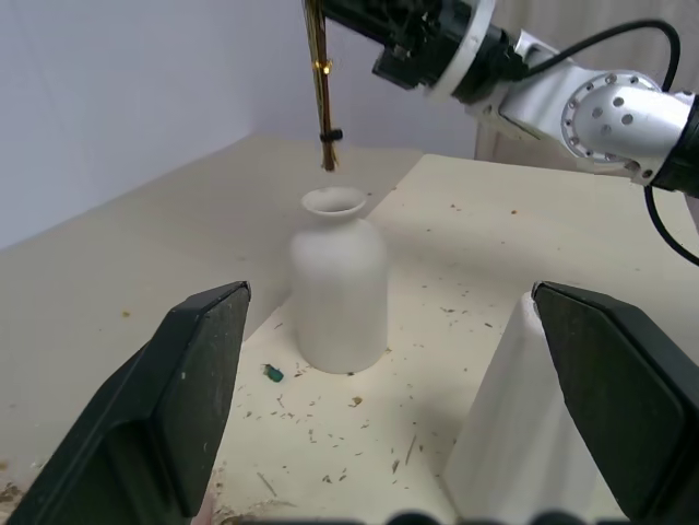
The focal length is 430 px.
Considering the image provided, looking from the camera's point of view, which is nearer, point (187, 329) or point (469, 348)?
point (187, 329)

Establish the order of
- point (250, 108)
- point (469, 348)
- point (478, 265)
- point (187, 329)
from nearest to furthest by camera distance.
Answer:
point (187, 329) → point (469, 348) → point (478, 265) → point (250, 108)

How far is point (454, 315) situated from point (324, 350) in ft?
0.45

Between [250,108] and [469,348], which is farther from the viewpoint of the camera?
[250,108]

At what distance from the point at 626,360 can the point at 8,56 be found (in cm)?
70.4

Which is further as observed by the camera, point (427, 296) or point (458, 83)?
point (427, 296)

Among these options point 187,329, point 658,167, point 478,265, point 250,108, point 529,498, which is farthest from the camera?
point 250,108

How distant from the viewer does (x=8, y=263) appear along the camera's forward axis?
538mm

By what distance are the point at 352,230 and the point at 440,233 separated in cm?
26.7

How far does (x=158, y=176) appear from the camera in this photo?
2.521 feet

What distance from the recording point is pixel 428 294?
0.44 meters

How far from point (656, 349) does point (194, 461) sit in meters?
0.08

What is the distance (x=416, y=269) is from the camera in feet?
1.56

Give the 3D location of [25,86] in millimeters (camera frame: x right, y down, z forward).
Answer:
(-417, -231, 543)

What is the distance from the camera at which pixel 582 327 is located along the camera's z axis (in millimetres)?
82

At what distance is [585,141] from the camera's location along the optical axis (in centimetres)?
27.4

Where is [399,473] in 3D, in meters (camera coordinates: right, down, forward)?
(0.033, 0.135, 0.278)

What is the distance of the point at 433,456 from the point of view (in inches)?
11.26

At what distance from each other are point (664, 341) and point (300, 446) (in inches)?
10.65

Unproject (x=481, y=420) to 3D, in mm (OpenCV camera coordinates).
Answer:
(65, 76, 209)

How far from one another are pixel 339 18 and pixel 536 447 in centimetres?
26.6

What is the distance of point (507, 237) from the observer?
0.53m

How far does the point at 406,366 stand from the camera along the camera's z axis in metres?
0.36
